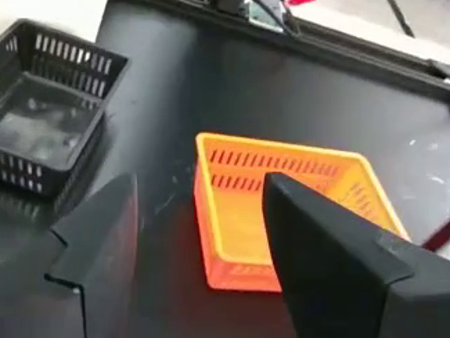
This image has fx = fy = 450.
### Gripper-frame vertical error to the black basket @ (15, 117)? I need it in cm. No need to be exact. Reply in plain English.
Move 8 cm down.

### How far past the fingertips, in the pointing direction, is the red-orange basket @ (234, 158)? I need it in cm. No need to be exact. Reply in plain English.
Close to 24 cm.

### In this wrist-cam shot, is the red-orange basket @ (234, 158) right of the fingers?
yes

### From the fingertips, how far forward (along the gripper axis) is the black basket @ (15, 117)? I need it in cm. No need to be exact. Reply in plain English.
Approximately 28 cm.

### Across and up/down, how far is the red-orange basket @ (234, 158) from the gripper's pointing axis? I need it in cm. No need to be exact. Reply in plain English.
Shift 4 cm right and 10 cm down.

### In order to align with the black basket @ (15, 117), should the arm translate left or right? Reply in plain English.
The black basket @ (15, 117)? left.

